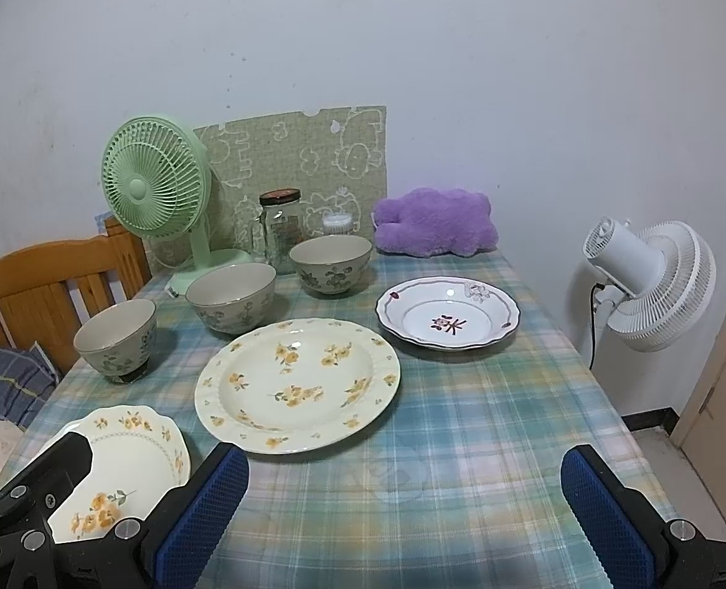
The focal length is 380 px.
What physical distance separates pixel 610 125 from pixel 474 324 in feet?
1.919

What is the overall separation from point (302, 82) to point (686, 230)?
31.01 inches

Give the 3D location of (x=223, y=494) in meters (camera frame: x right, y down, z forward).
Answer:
(-0.039, 0.053, 0.089)

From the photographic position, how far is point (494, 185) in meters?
0.724

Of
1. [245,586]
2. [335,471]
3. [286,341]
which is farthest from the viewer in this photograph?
[286,341]

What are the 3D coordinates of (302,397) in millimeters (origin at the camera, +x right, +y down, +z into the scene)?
(-61, 102, 372)

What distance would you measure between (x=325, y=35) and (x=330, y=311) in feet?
1.695

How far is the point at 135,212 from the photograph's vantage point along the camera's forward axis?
0.531 m

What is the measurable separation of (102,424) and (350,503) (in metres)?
0.272

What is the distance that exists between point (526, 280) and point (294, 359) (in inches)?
23.81

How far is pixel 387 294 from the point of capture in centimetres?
50.1

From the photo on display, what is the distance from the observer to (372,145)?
70.0 centimetres

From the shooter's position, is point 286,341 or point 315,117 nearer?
point 286,341

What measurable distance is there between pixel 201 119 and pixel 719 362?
153.5 cm

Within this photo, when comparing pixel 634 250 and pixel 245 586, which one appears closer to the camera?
pixel 245 586

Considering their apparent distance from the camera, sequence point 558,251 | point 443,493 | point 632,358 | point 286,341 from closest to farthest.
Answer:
point 443,493, point 286,341, point 558,251, point 632,358

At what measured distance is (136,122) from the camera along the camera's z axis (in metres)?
0.477

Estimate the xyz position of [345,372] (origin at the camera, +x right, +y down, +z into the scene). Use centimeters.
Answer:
(-1.8, 8.1, 39.6)

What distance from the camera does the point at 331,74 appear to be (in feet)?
2.084

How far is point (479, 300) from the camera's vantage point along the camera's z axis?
50.2 cm

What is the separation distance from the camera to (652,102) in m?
0.598

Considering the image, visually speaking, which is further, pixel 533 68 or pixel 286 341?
pixel 533 68

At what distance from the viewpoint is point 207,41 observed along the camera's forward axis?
1.943 ft
